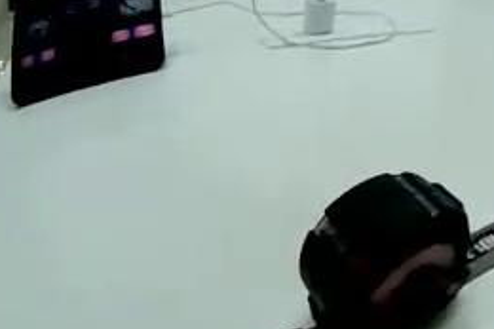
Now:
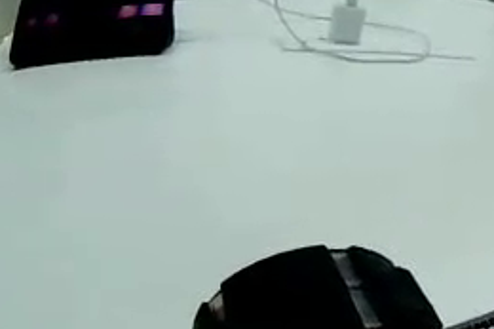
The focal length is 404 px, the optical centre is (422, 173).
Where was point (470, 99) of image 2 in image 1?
[439, 67]
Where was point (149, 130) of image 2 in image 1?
[175, 135]
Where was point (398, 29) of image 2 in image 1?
[365, 14]
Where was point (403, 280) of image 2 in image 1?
[439, 189]
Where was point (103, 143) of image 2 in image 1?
[137, 154]
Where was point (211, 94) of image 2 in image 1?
[219, 96]
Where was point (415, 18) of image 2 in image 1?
[376, 0]
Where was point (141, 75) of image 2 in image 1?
[143, 92]
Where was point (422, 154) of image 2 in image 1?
[412, 118]
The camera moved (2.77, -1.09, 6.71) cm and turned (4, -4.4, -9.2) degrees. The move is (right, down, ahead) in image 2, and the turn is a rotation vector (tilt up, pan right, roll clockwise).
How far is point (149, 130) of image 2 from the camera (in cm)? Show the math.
Match in image 1: (175, 135)
Lens distortion: too large to triangulate
Depth ~ 27.3 cm
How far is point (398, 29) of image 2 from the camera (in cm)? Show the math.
Match in image 1: (365, 14)
Lens distortion: too large to triangulate
Depth ~ 65.6 cm
